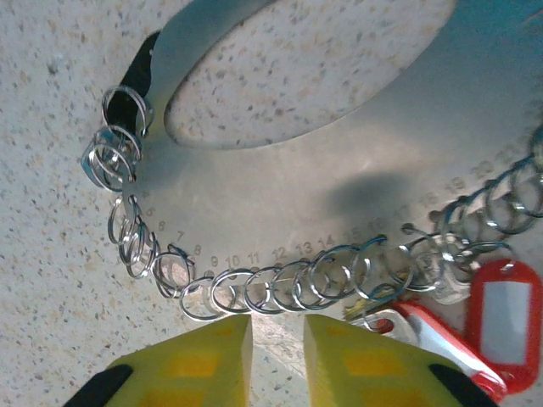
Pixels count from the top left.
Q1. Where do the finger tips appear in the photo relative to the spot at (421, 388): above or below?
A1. Above

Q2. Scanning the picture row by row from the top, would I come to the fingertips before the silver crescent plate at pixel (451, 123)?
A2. Nope

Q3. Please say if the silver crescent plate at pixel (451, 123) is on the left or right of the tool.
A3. Right

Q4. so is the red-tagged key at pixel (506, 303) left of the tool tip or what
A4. Nope

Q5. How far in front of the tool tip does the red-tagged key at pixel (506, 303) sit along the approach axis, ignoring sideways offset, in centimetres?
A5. Roughly 2.0 cm

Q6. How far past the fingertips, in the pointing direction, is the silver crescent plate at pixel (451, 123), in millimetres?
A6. Roughly 48 mm

